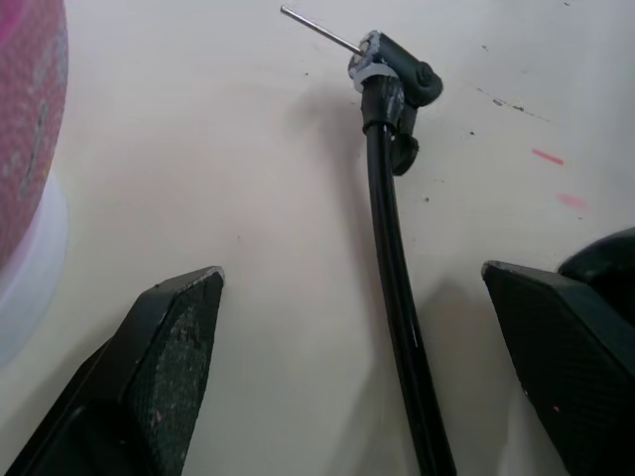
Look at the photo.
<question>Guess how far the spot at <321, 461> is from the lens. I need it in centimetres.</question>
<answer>I'd estimate 8.4 cm.</answer>
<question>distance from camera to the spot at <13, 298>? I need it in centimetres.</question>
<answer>Roughly 9.0 cm.</answer>
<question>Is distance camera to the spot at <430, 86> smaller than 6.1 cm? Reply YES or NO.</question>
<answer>NO</answer>
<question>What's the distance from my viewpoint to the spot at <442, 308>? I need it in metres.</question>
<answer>Its depth is about 0.103 m.</answer>
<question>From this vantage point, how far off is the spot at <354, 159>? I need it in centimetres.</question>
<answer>About 13.1 cm.</answer>
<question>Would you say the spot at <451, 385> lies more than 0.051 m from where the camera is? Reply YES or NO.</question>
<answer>YES</answer>
